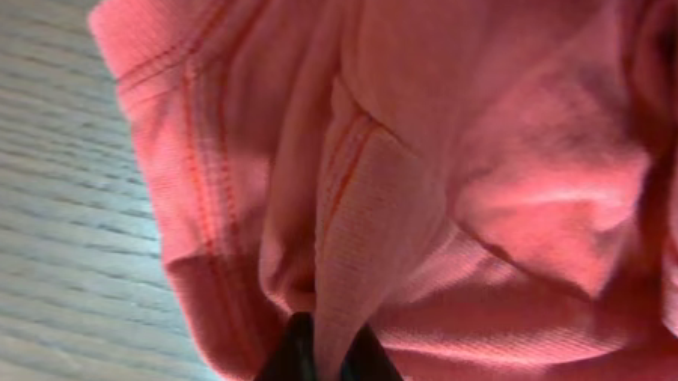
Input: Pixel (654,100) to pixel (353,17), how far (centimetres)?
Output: about 6.9 cm
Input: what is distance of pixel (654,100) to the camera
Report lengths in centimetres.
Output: about 10.8 cm
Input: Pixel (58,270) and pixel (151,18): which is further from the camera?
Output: pixel (58,270)
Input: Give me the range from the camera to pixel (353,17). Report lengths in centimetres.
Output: about 9.7 cm
